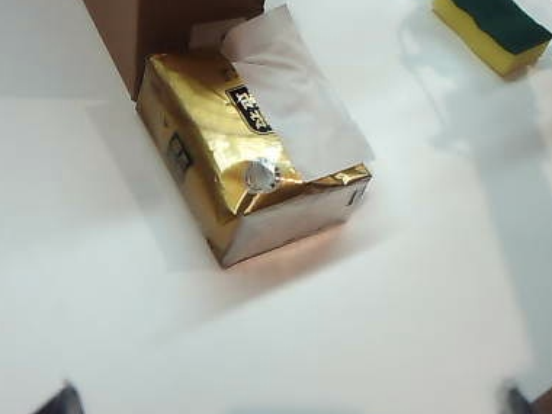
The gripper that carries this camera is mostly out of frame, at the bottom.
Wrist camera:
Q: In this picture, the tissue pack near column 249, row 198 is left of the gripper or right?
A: left
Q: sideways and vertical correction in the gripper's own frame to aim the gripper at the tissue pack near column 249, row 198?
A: 5.4 cm to the left, 13.1 cm down
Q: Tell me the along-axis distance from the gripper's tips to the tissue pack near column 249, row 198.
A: 25.5 cm
